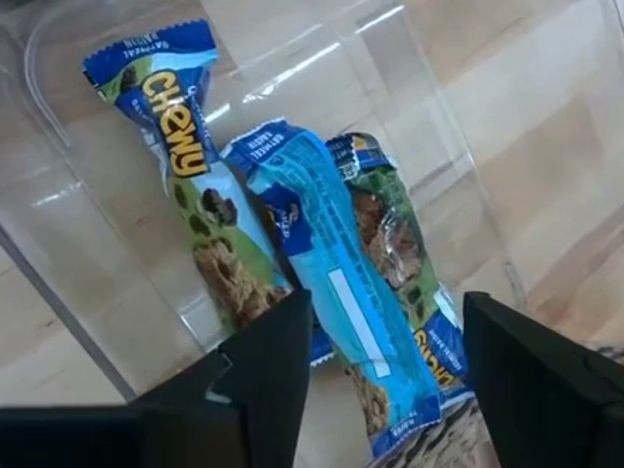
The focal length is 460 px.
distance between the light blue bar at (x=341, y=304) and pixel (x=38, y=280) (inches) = 4
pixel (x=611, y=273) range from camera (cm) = 26
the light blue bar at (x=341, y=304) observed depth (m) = 0.16
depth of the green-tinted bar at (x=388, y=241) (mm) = 178
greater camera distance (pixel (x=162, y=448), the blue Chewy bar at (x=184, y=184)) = blue Chewy bar at (x=184, y=184)
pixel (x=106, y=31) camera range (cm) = 16
